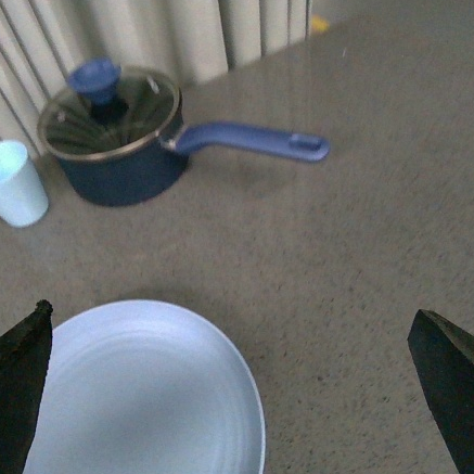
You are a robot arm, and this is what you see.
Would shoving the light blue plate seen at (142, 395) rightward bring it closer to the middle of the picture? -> yes
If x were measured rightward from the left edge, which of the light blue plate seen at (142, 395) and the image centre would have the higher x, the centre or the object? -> the centre
